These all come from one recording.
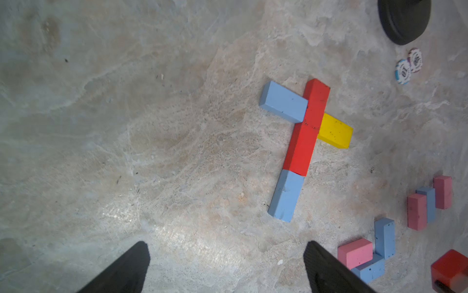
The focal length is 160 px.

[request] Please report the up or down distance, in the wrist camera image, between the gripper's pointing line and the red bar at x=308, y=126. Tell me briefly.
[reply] Roughly 2.1 centimeters up.
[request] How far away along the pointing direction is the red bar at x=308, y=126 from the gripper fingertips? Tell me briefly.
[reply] It's 14.2 centimeters.
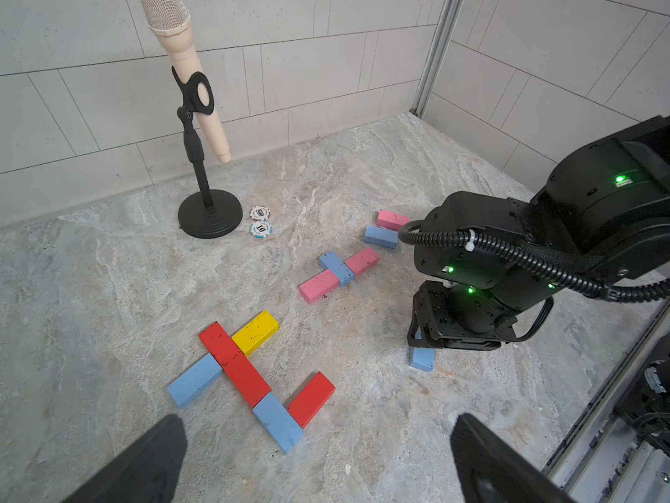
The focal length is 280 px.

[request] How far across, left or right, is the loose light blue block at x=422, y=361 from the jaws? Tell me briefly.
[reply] From here, 14.2 centimeters to the right.
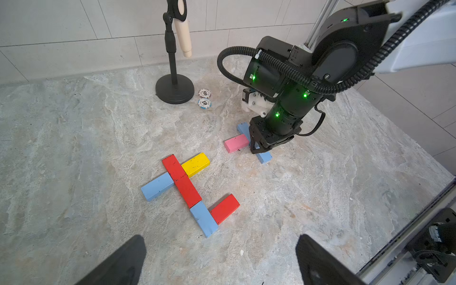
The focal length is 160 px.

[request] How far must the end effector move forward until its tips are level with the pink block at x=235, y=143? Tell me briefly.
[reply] Roughly 30.6 centimeters.
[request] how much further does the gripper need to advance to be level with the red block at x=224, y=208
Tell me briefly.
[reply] Looks like 17.6 centimeters.
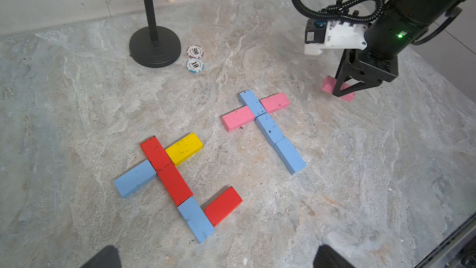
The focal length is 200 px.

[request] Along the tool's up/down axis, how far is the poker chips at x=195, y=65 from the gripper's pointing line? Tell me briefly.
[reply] Moving 1.0 centimeters up aligns it.
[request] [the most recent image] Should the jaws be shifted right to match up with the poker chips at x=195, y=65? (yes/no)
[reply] No
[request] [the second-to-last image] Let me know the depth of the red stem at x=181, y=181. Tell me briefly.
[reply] About 33.9 centimeters.
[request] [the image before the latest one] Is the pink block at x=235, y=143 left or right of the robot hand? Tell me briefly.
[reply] Right, that's it.
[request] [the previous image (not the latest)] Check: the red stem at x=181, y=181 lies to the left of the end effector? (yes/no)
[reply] Yes
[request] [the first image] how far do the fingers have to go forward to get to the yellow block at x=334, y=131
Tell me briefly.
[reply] About 15.2 centimeters.
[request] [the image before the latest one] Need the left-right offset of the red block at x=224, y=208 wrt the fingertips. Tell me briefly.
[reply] It's 0.7 centimeters to the right.
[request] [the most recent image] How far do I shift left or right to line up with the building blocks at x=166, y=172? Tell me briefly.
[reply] About 8.3 centimeters to the left, I think.
